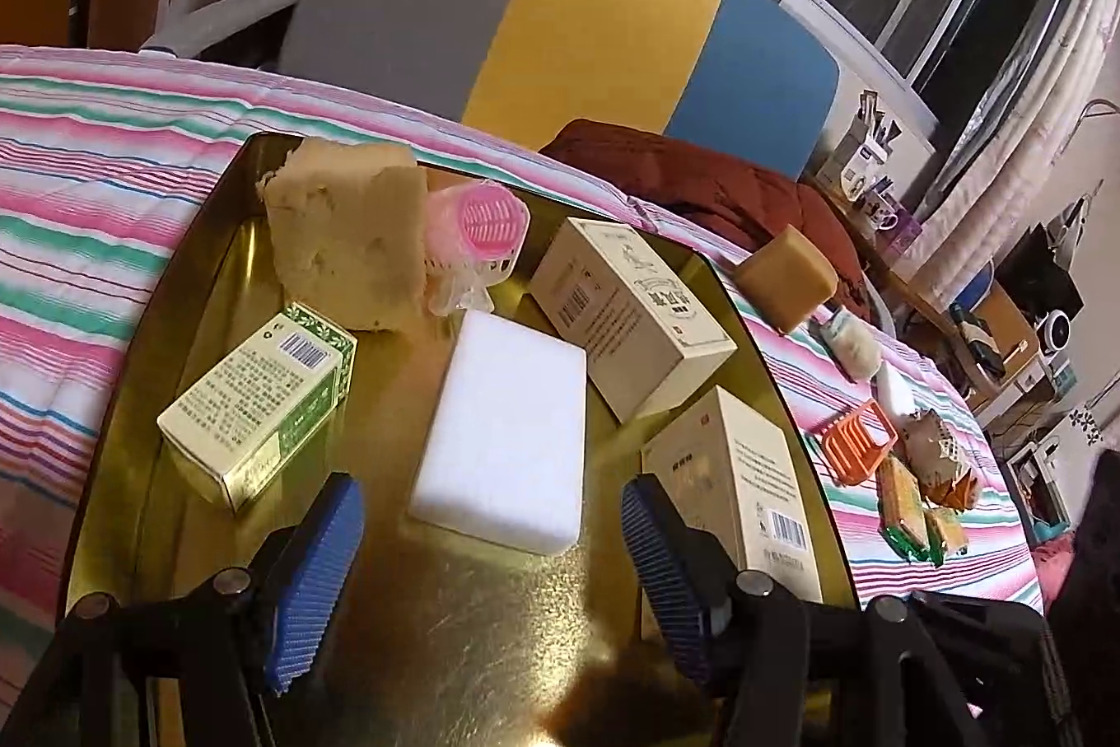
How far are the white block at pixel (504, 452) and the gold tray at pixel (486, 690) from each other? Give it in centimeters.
8.5 cm

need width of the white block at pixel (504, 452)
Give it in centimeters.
5.8 cm

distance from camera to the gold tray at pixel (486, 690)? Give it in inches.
5.5 in

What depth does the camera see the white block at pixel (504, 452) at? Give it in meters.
0.176 m

